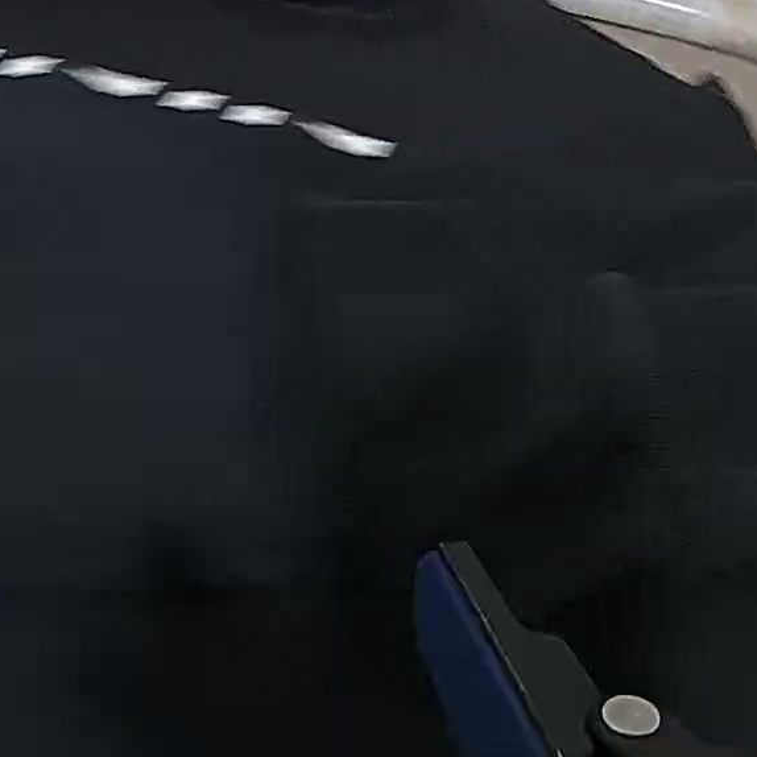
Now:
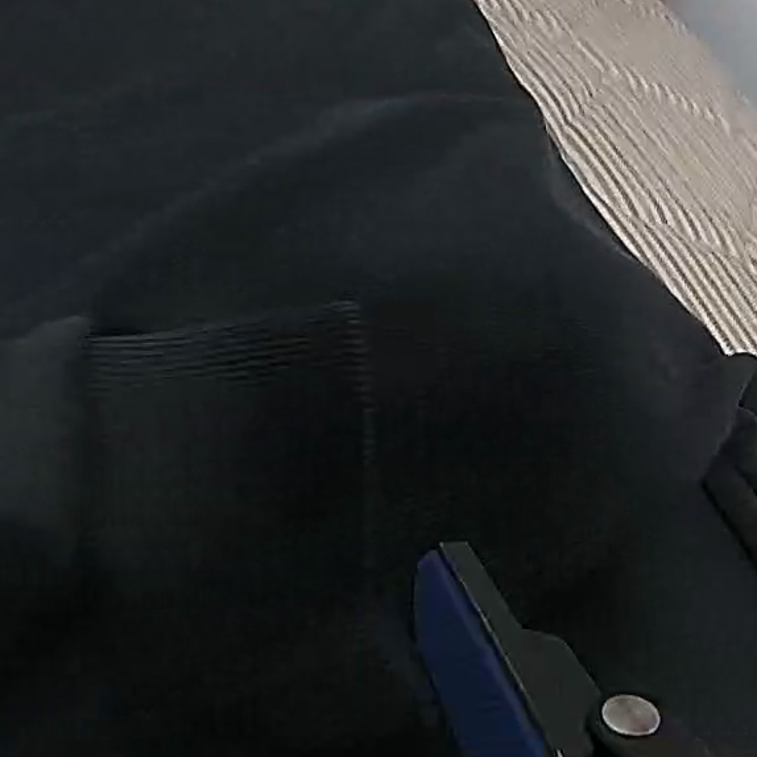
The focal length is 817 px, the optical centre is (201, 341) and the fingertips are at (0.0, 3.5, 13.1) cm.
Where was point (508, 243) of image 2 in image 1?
out of view
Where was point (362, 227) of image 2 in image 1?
[679, 273]
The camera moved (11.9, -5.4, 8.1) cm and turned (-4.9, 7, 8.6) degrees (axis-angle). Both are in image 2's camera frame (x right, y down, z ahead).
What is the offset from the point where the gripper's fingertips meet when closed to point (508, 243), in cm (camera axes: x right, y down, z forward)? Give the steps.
Same point in image 1: out of view, so can't triangulate
Estimated depth ≈ 21.3 cm
Right of the camera ≈ 8.5 cm
Down from the camera ≈ -2.7 cm
Offset = (right, down, depth) − fingertips = (8.5, -2.7, 21.3) − (0.0, 3.5, 13.1) = (8.5, -6.2, 8.2) cm
Would closing now pinch that exact spot? no
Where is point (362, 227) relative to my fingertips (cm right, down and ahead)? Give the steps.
Same point in image 1: (679, 273)
Lens distortion: too large to triangulate
Estimated depth ≈ 21.3 cm
Right of the camera = (x − centre x) × depth / focal length = (362 − 201) × 21.3 / 817 = 4.2 cm
Down from the camera = (y − centre y) × depth / focal length = (227 − 341) × 21.3 / 817 = -3.0 cm
Offset = (right, down, depth) − fingertips = (4.2, -3.0, 21.3) − (0.0, 3.5, 13.1) = (4.2, -6.5, 8.2) cm
Would closing now pinch that exact spot? no
